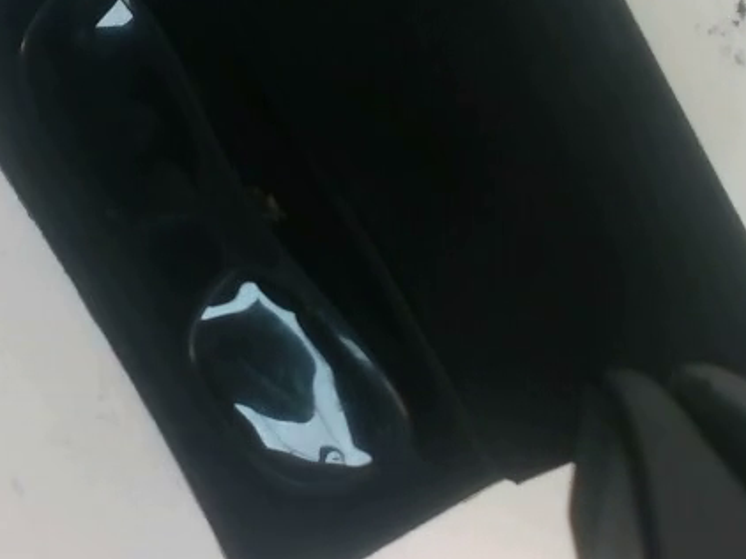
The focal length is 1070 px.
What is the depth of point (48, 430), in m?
0.28
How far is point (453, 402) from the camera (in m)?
0.24
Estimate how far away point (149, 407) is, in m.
0.25
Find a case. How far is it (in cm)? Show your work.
Position in the image: (492, 76)
Endpoints: (80, 294), (625, 5)
Size in pixels = sqrt((625 - 80)^2 + (294 - 5)^2) = 617 px
Actual size ≈ 13.7 cm
Depth = focal length * actual size / size in pixels = 1070 * 13.7 / 617 = 23.8 cm
